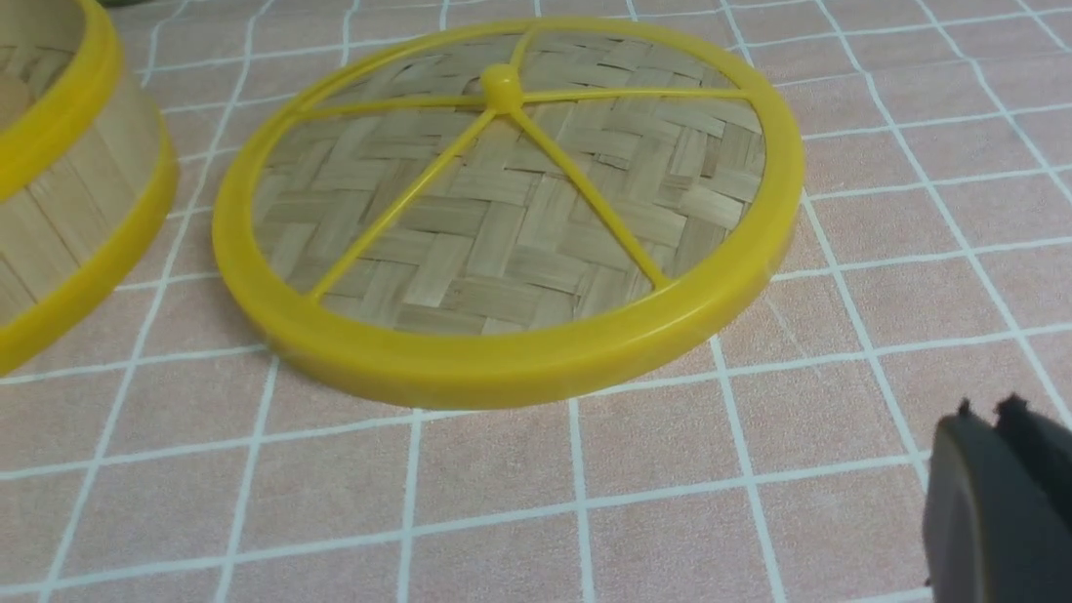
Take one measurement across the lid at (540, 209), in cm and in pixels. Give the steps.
Real span ≈ 21.4 cm
Opposite edges: (217, 263), (804, 165)
Span in the image = sqrt((804 - 217)^2 + (263 - 165)^2) = 595 px
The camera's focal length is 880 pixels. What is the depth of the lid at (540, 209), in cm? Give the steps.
Distance from the camera = focal length * real span / span in the image = 880 * 21.4 / 595 = 31.7 cm
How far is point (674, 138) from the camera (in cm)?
34.2
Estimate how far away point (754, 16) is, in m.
0.46
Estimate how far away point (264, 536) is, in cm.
25.8
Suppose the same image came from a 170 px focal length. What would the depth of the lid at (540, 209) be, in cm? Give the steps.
Distance from the camera = focal length * real span / span in the image = 170 * 21.4 / 595 = 6.1 cm
